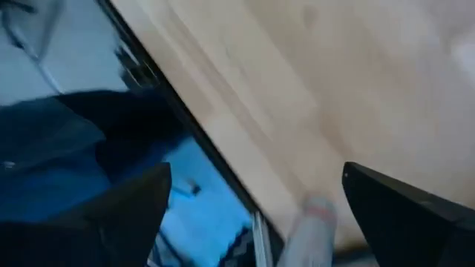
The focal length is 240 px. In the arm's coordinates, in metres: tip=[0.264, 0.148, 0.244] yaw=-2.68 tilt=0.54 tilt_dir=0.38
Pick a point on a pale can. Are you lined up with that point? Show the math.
Pale can: at (315, 222)
Spot straight below the gripper: (343, 97)
Gap right in the image ≈ -0.006 m
Gap up in the image ≈ -0.165 m
Image right, in the arm's axes = (cos(yaw), sin(yaw)) = (cos(-2.68), sin(-2.68)) = (-0.895, -0.445)
Image up, in the arm's axes = (-sin(yaw), cos(yaw)) = (0.445, -0.895)
Move = gap right × image right + gap up × image up = -0.006 × (-0.895, -0.445) + (-0.165) × (0.445, -0.895) = (-0.068, 0.150) m
New position = tip + move = (0.264, 0.148) + (-0.068, 0.150) = (0.196, 0.298) m
Length of the move = √((-0.068)² + 0.150²) = 0.165 m
Lined up (within 0.02 m)? 0.165 ≥ 0.02, so no
